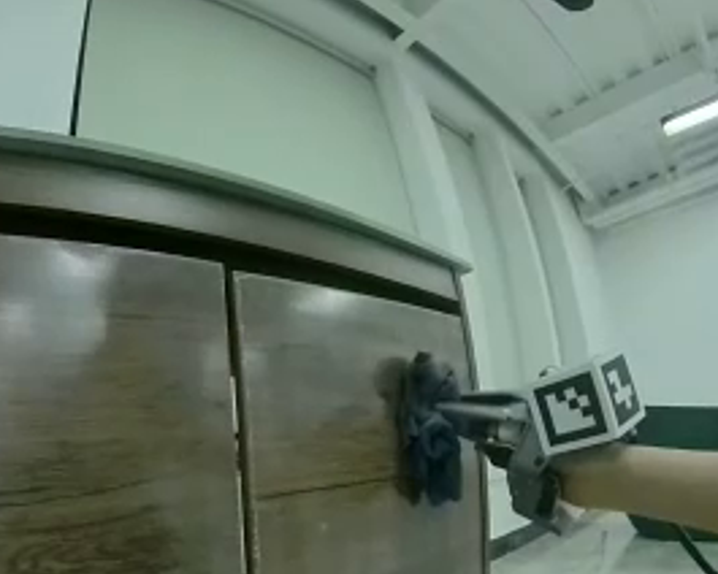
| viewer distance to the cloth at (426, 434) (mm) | 433 |
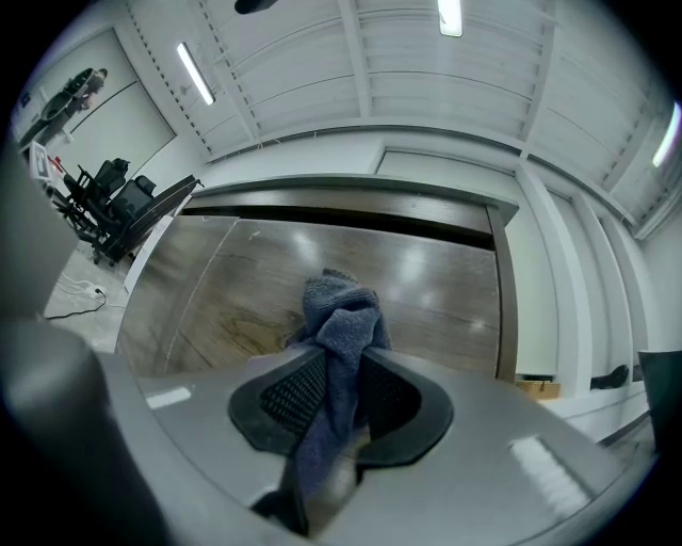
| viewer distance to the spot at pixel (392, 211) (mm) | 171 |
